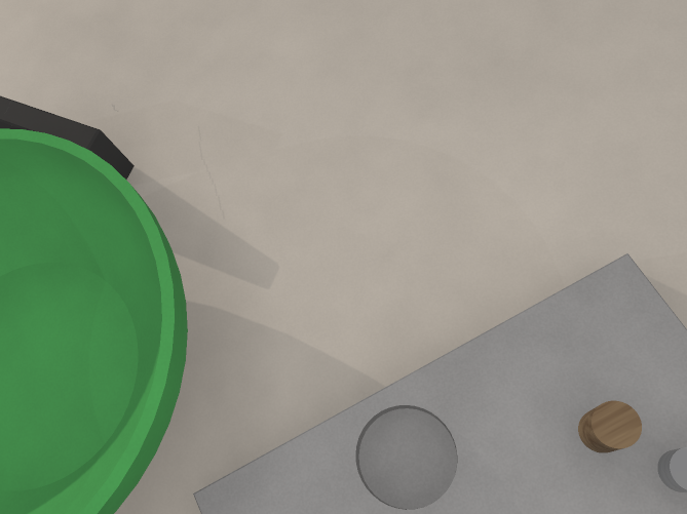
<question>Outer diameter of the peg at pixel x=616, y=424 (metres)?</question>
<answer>0.013</answer>
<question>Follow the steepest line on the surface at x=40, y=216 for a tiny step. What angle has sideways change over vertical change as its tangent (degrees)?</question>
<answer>47</answer>
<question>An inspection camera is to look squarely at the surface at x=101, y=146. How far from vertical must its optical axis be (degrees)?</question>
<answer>90</answer>
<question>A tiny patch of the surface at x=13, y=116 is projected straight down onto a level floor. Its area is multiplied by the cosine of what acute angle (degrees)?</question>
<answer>0</answer>
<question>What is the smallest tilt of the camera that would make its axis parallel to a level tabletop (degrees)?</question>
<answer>68</answer>
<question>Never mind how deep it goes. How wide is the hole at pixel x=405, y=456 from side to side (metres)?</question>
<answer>0.032</answer>
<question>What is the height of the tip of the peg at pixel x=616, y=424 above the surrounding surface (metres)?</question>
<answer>0.020</answer>
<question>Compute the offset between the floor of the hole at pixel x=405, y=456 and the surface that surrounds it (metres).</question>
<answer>0.009</answer>
